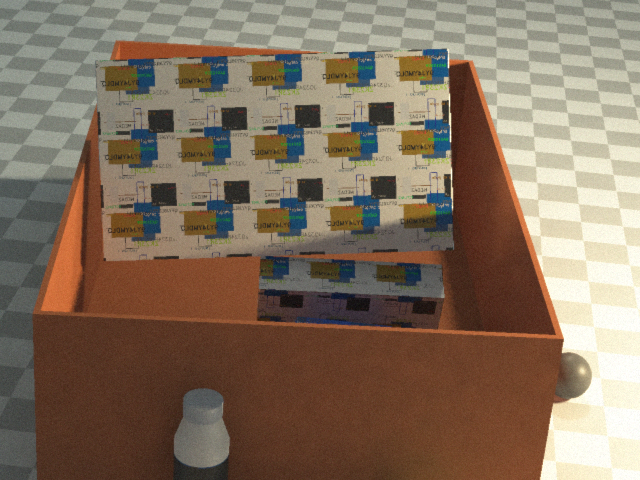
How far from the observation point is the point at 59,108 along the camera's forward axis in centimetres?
185.9

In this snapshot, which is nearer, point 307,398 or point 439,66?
point 307,398

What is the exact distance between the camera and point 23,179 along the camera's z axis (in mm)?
1667

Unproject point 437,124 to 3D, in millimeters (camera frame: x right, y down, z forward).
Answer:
(106, -104, 1307)

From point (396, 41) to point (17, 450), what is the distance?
1.14 metres

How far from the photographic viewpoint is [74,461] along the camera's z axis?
113.8cm

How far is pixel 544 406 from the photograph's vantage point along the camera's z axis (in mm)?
1124

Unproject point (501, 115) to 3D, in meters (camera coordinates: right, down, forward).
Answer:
(0.244, -0.167, 1.941)

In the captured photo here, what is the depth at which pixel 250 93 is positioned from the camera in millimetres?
1308

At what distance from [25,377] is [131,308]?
0.497 feet

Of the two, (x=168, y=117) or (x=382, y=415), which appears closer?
(x=382, y=415)

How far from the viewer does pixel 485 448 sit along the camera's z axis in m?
1.14

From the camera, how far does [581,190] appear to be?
1.75 metres

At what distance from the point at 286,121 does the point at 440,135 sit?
0.459 feet

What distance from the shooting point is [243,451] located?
1.14 meters

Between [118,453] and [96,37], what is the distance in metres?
1.08
